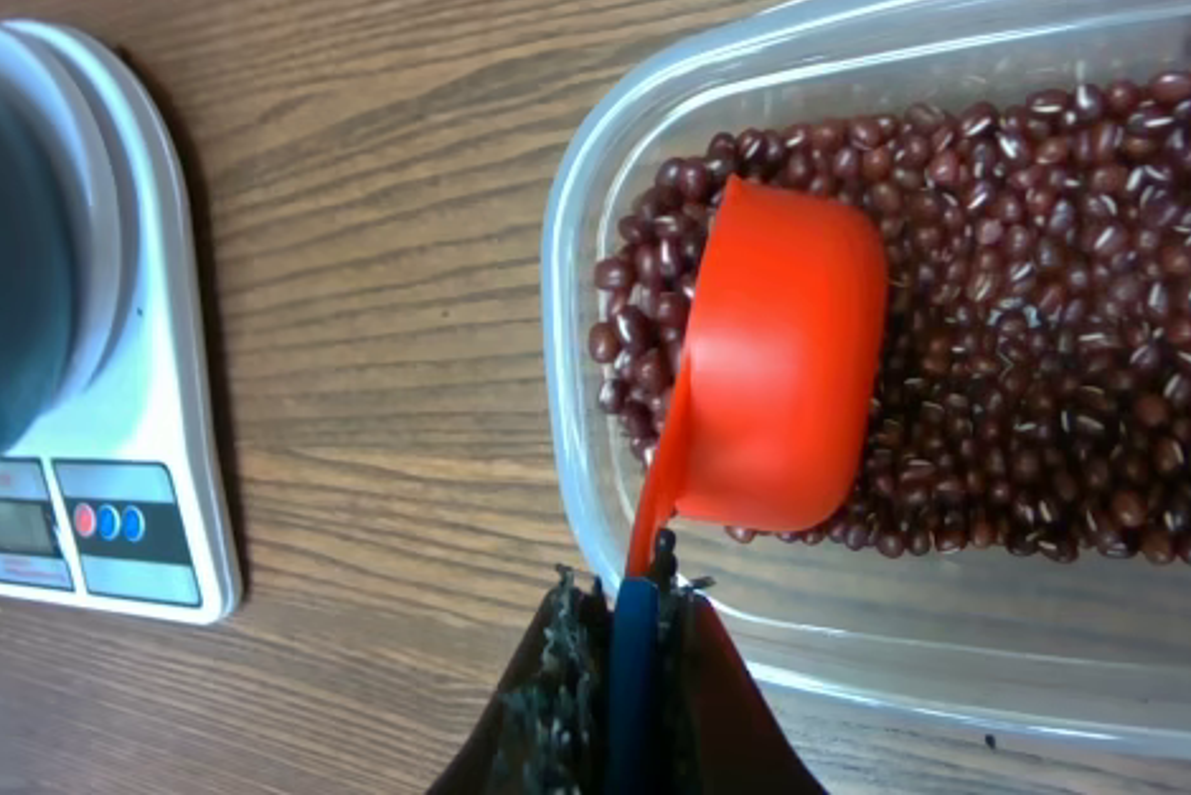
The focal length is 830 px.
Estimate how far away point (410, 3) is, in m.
0.251
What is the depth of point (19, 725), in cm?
37.2
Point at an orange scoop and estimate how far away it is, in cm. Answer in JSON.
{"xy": [752, 466], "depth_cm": 13.3}
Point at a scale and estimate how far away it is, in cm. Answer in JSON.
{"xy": [92, 524], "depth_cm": 30.6}
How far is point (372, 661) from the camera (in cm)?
28.0
